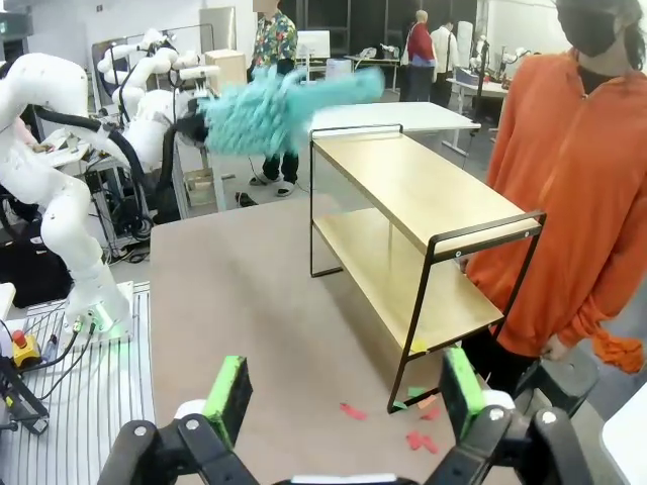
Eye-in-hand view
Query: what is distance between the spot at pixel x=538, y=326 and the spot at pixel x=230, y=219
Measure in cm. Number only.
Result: 90.3
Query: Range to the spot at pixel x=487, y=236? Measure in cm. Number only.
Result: 38.9
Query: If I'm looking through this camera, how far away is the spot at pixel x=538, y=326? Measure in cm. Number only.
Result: 58.3
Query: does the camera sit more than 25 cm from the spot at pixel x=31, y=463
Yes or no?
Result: yes
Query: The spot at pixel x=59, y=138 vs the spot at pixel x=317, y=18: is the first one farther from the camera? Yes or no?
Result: no
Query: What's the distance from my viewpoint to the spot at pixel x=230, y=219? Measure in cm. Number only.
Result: 113.5
